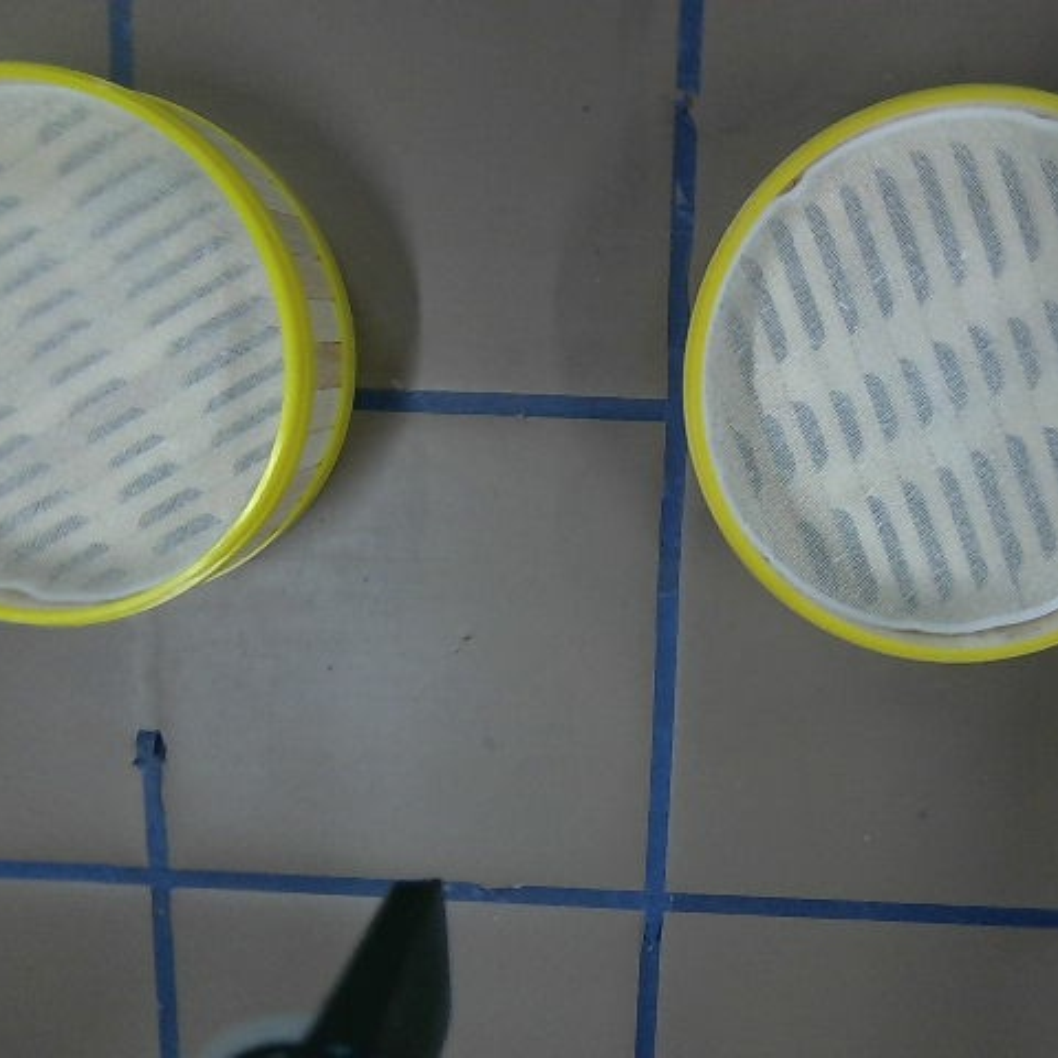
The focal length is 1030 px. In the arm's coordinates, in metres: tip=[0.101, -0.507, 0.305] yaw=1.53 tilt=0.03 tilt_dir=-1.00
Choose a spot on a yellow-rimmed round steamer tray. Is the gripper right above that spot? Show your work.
Yellow-rimmed round steamer tray: at (164, 369)
Where the gripper would land: (719, 566)
Error right in the image ≈ -0.234 m
Error up in the image ≈ 0.094 m
Image right, in the arm's axes = (cos(yaw), sin(yaw)) = (cos(1.53), sin(1.53)) = (0.041, 0.999)
Image up, in the arm's axes = (-sin(yaw), cos(yaw)) = (-0.999, 0.041)
Move = error right × image right + error up × image up = -0.234 × (0.041, 0.999) + 0.094 × (-0.999, 0.041) = (-0.104, -0.230) m
New position = tip + move = (0.101, -0.507) + (-0.104, -0.230) = (-0.003, -0.737) m
Distance to move = √((-0.104)² + (-0.230)²) = 0.252 m
Lined up (within 0.02 m)? 0.252 ≥ 0.02, so no
